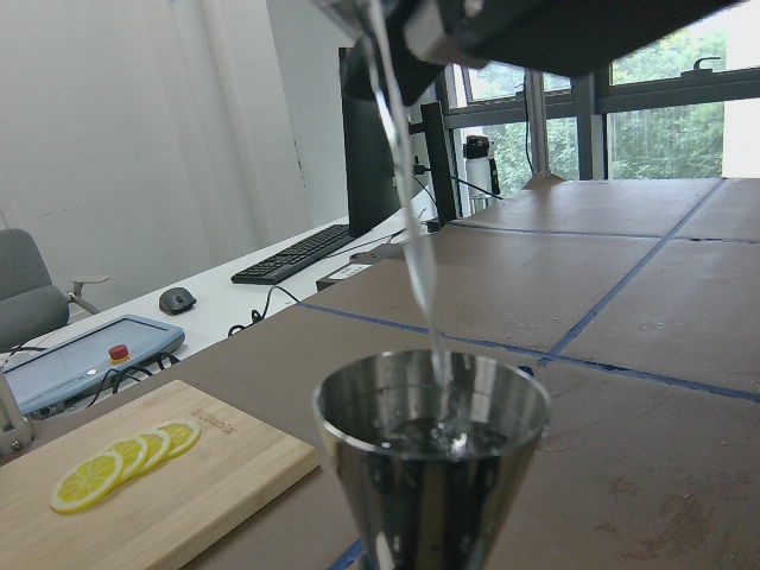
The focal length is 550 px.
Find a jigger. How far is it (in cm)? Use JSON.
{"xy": [423, 499], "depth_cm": 14.8}
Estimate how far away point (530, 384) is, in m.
0.182
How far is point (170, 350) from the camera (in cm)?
97.2
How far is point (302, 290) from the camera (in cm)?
119.6
